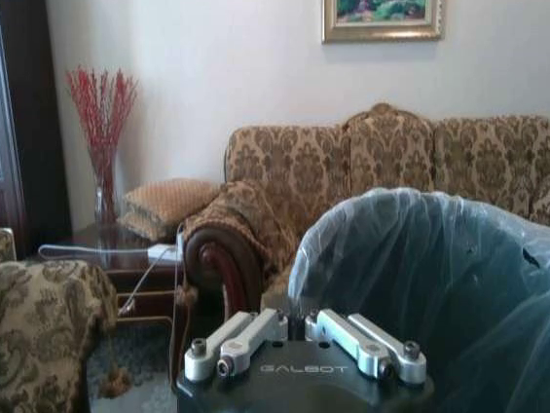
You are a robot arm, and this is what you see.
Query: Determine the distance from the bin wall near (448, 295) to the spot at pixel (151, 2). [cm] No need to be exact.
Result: 231 cm
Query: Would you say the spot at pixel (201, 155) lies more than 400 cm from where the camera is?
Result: no
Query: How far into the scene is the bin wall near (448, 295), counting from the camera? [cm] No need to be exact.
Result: 27 cm
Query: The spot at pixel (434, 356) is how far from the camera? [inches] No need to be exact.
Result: 11 in
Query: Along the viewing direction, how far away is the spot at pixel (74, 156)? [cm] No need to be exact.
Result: 220 cm
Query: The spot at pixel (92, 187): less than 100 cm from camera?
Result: no
